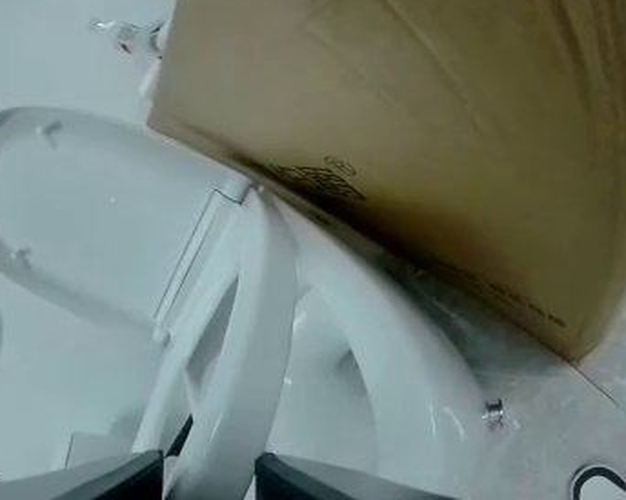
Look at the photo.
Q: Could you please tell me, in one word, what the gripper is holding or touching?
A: Seat
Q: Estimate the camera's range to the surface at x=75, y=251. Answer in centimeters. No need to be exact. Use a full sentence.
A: The depth of the surface at x=75, y=251 is 41 centimeters.
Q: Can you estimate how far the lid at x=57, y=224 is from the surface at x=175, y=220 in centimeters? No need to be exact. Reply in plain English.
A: Straight-line distance, the surface at x=175, y=220 to the lid at x=57, y=224: 24 centimeters.
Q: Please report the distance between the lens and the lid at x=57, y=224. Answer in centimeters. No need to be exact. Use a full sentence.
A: The z-distance from the camera to the lid at x=57, y=224 is 39 centimeters.
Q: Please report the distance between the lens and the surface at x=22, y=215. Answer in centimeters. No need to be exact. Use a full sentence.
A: The surface at x=22, y=215 has a depth from the camera of 36 centimeters.
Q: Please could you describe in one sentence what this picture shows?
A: A gripper is at the partly raised seat of a white toilet with its lid open, beside a large piece of brown cardboard.
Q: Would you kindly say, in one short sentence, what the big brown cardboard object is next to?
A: The brown cardboard object is next to the white toilet.
